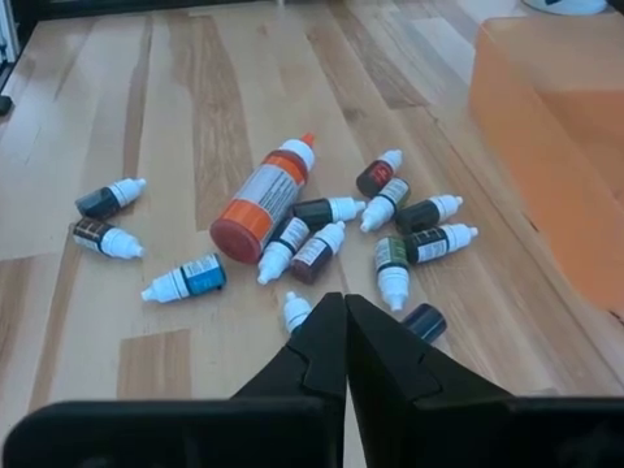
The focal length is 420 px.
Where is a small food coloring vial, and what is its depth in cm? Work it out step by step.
Pixel: (195, 278)
Endpoints: (142, 298), (222, 268)
Span in pixels = sqrt((222 - 142)^2 + (298 - 268)^2) = 85 px
Physical span ≈ 4.9 cm
Distance from the camera = focal length * physical span / span in pixels = 420 * 4.9 / 85 = 24.2 cm
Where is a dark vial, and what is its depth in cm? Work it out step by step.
Pixel: (424, 320)
Endpoints: (413, 310), (439, 336)
Span in pixels = sqrt((439 - 413)^2 + (336 - 310)^2) = 37 px
Physical span ≈ 1.8 cm
Distance from the camera = focal length * physical span / span in pixels = 420 * 1.8 / 37 = 20.4 cm
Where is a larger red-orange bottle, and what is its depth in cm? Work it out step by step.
Pixel: (242, 228)
Endpoints: (246, 181), (289, 207)
Span in pixels = sqrt((289 - 246)^2 + (207 - 181)^2) = 50 px
Physical span ≈ 3.2 cm
Distance from the camera = focal length * physical span / span in pixels = 420 * 3.2 / 50 = 26.9 cm
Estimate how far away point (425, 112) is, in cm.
38.1
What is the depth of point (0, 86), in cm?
42.3
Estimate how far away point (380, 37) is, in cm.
48.5
